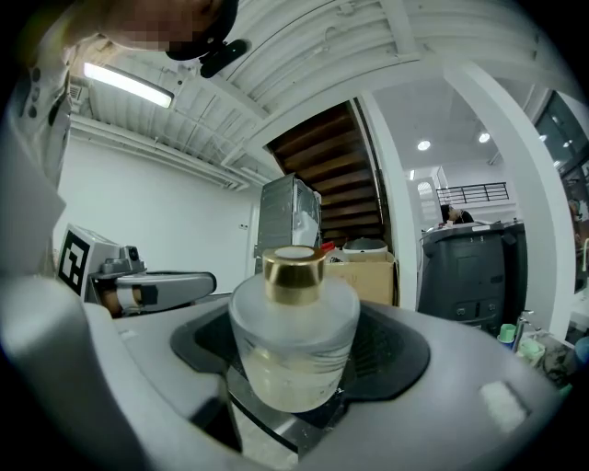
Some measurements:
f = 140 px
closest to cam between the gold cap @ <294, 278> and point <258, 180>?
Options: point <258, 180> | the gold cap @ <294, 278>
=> the gold cap @ <294, 278>
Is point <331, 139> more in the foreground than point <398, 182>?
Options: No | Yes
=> No
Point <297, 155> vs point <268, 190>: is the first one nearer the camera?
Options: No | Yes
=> No
